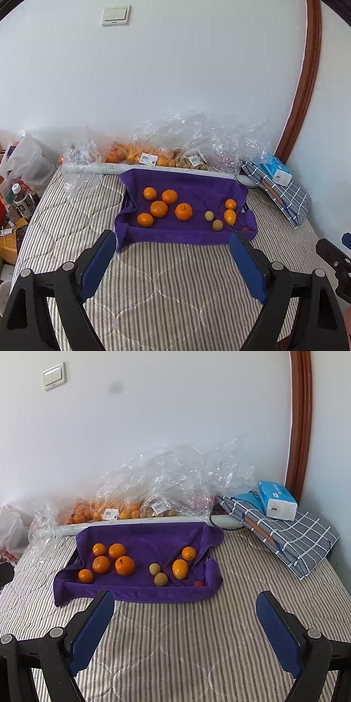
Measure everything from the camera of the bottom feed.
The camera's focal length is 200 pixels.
(1) What's the camera depth reading for the tissue pack at column 277, row 504?
1: 11.9 cm 2: 46.4 cm 3: 23.5 cm 4: 6.0 cm
Solution: 2
(2) What distance separates the purple towel at column 146, row 535 from the camera?
1: 24.2 cm 2: 50.9 cm 3: 107.1 cm
Solution: 2
(3) Checking: how far is the spot at column 161, row 632 from my camera right now?
1: 30.1 cm 2: 49.7 cm
Solution: 1
(4) Which is closer to where the photo was taken from, the spot at column 289, row 387 or the spot at column 261, row 654?
1: the spot at column 261, row 654 2: the spot at column 289, row 387
Solution: 1
